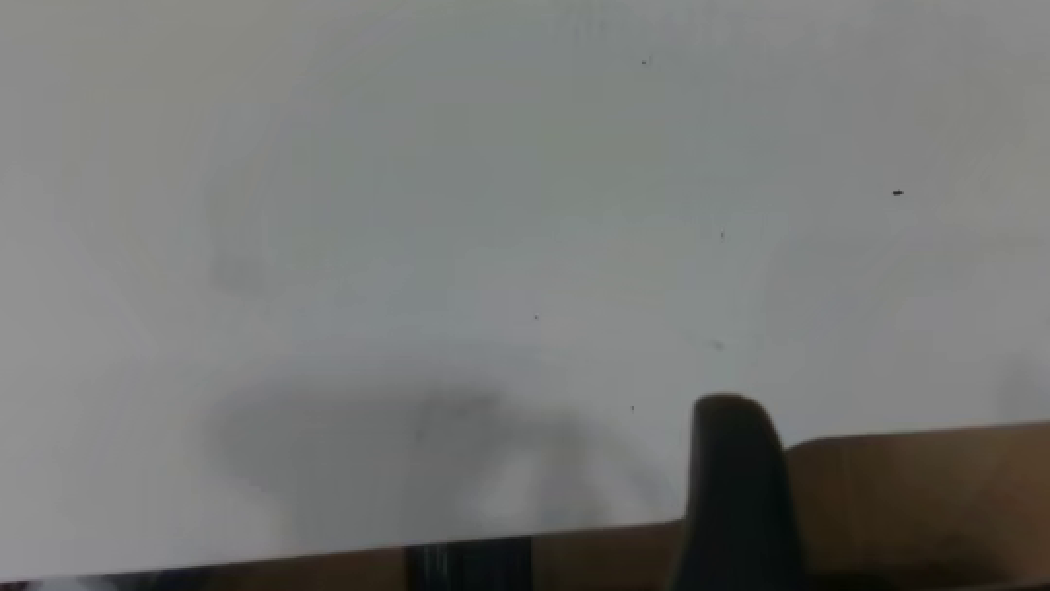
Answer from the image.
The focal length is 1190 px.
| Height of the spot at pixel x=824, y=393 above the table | 0 inches |
